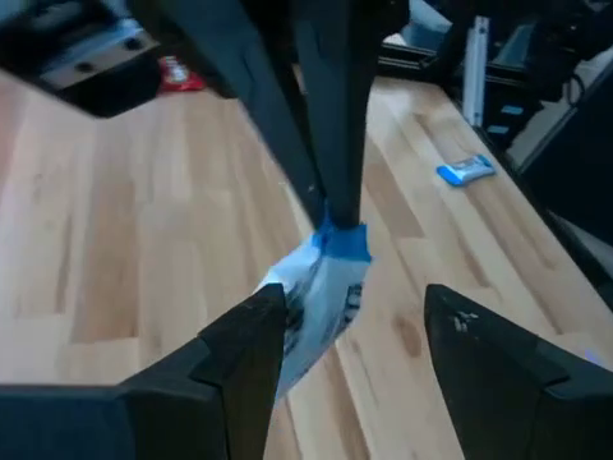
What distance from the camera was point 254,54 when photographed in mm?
104

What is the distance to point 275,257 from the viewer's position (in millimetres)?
340

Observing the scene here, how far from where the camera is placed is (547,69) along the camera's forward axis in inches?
27.69

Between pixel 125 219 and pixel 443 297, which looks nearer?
pixel 443 297

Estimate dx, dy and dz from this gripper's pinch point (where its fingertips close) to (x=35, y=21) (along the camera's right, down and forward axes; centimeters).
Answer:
(-9.9, -8.5, 2.2)

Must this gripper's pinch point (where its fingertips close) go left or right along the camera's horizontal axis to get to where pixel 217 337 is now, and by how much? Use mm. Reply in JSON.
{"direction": "left", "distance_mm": 30}

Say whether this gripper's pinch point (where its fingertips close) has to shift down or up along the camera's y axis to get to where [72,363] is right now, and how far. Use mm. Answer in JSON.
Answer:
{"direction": "down", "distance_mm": 59}

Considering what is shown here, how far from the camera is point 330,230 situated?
101 millimetres

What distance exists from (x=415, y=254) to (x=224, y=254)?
0.586 feet

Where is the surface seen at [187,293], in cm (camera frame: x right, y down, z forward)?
(-8.5, 4.5, 29.8)

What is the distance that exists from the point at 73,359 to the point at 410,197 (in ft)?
1.109

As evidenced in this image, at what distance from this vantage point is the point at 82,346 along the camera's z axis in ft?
0.839

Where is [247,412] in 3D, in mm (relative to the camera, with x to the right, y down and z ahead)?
(-10, 31, 70)

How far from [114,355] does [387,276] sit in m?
0.220

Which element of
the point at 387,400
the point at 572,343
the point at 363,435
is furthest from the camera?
the point at 572,343

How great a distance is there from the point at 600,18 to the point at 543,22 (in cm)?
10.3

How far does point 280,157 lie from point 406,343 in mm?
257

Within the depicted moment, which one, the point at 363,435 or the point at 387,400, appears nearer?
the point at 363,435

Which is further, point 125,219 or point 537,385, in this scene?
point 125,219

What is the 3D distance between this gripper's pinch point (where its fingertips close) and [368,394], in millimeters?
201

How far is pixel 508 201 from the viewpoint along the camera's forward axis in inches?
19.46

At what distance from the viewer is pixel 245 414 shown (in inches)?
2.71

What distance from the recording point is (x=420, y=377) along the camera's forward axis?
0.304 m

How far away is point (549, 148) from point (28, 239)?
2.109m

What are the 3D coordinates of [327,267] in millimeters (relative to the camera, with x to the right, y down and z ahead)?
(5, 9, 101)

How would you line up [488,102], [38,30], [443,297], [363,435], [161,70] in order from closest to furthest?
[443,297] → [38,30] → [161,70] → [363,435] → [488,102]

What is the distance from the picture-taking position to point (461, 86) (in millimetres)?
628
